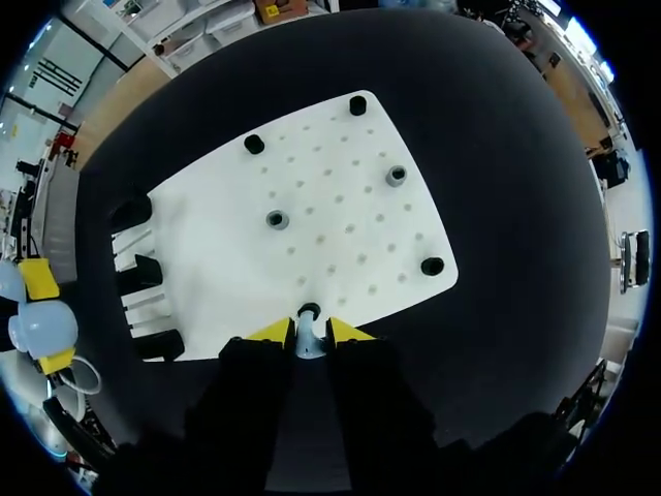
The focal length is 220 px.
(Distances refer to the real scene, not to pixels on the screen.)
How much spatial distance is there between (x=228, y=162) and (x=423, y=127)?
153 mm

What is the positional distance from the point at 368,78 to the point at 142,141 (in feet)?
0.86

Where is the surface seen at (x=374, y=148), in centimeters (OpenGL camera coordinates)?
(3.8, 6.3, -13.6)

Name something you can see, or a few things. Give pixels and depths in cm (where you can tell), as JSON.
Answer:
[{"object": "black holder", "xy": [308, 311], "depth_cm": 12.0}, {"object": "small pale earbud", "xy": [308, 342]}]

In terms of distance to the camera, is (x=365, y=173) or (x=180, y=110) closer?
(x=365, y=173)

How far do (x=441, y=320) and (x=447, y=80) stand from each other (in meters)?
0.21

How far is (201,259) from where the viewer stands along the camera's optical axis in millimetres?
145

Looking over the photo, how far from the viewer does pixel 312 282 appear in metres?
0.13

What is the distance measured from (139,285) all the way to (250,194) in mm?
120

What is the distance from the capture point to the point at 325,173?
138mm

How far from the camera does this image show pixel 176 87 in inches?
7.19

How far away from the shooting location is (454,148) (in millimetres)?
134

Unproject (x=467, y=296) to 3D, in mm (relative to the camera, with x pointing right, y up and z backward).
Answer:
(106, -39, -125)

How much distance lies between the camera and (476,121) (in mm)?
133

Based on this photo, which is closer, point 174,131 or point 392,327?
point 392,327

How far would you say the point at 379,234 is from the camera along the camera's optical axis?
5.15 inches

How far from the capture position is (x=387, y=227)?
130 mm

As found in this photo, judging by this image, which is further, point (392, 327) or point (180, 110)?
point (180, 110)
